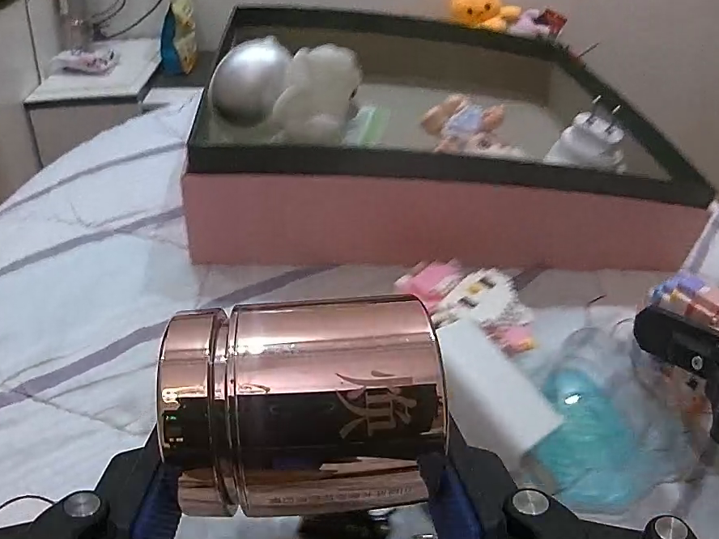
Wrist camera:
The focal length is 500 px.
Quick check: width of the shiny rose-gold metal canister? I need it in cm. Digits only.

5.4

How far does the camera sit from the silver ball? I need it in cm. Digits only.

19.5

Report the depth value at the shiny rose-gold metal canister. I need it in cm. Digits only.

8.7

